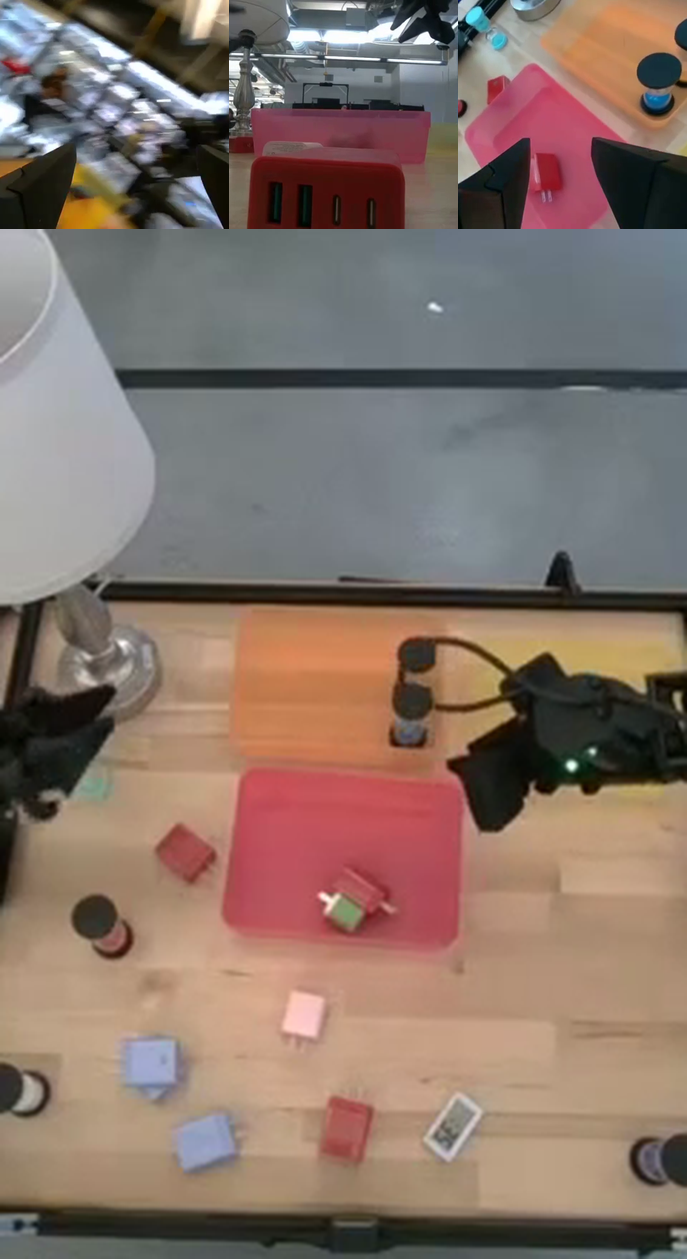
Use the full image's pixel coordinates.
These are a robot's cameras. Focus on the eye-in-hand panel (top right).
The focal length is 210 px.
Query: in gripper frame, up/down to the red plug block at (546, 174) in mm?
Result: 144mm down
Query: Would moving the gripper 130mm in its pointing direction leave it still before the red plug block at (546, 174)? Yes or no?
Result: Yes
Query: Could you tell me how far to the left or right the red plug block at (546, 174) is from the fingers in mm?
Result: 9mm to the left
